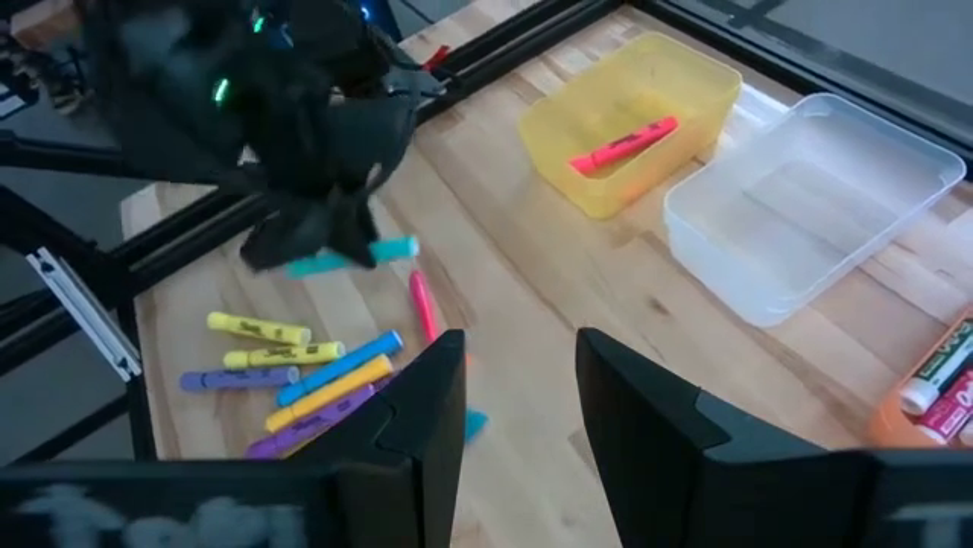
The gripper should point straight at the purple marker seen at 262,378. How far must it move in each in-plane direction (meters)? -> left by 0.214 m; down by 0.196 m
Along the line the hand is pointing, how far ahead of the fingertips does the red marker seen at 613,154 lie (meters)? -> 0.415 m
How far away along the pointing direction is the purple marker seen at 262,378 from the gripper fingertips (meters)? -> 0.295 m
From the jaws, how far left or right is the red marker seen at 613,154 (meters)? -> right by 0.120 m
